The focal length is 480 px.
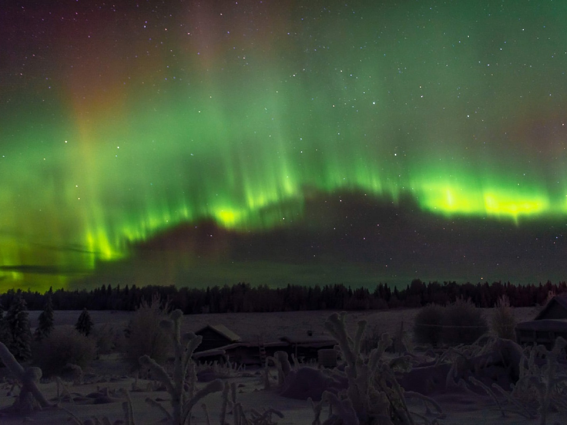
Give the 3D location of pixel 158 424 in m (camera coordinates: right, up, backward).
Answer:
(-1.80, -3.06, -6.90)

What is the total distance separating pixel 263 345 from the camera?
4402cm

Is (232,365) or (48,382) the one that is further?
(232,365)

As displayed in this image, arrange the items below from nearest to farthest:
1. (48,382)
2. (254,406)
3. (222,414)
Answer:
1. (222,414)
2. (254,406)
3. (48,382)

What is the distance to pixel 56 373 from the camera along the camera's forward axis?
37.9 meters

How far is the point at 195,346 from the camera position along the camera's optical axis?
3.84m

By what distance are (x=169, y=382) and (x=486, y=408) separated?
6440 mm

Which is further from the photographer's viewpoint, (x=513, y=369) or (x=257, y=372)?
(x=257, y=372)

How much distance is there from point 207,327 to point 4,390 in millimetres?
33277

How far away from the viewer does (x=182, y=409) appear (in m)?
4.01

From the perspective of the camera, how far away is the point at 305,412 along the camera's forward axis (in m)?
8.53

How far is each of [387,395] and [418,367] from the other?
19.0ft

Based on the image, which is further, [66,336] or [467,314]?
[467,314]

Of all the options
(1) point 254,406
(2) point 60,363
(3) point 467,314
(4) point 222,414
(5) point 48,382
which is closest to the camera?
(4) point 222,414

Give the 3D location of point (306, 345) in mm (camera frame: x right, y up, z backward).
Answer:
(2221, -12769, -45663)

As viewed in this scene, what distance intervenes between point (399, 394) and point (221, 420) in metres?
1.87

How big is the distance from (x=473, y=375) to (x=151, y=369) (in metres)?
8.15

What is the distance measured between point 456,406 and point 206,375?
970 centimetres

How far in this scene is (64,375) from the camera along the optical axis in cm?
3777

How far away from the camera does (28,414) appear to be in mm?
8223

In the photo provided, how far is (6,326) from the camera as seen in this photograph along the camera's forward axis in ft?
171

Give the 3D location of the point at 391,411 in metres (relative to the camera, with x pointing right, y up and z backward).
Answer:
(1.17, -2.16, -5.15)

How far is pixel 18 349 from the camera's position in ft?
172
